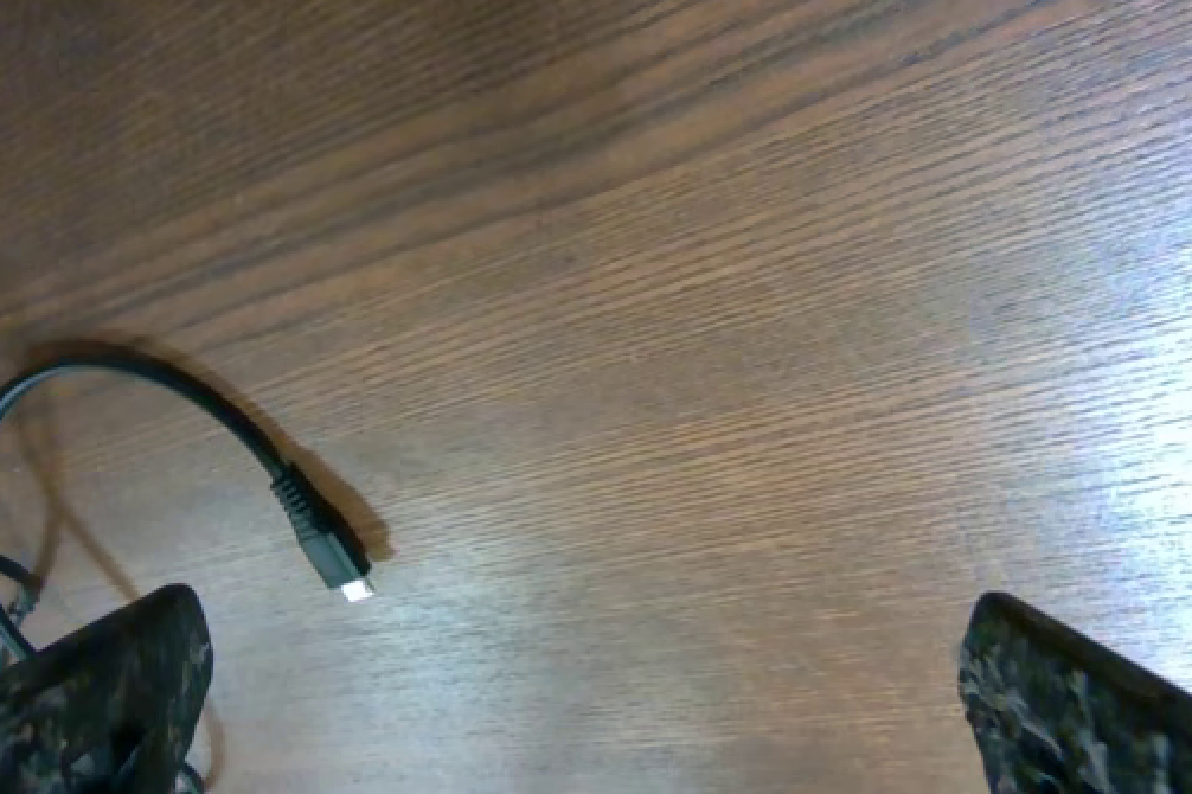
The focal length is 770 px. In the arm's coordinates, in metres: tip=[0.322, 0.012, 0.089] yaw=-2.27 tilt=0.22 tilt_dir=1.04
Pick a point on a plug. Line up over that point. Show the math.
Plug: pixel (323, 534)
Spot straight below the gripper: (679, 323)
Error right in the image ~ -0.105 m
Error up in the image ~ -0.079 m
Image right, in the arm's axes = (cos(yaw), sin(yaw)) = (cos(-2.27), sin(-2.27)) = (-0.644, -0.765)
Image up, in the arm's axes = (-sin(yaw), cos(yaw)) = (0.765, -0.644)
Move = error right * image right + error up * image up = -0.105 * (-0.644, -0.765) + (-0.079) * (0.765, -0.644) = (0.007, 0.131) m
New position = tip + move = (0.322, 0.012) + (0.007, 0.131) = (0.329, 0.143) m
Distance to move = sqrt(0.007**2 + 0.131**2) = 0.131 m
Lined up before the move (within 0.02 m)? 0.131 >= 0.02, so no
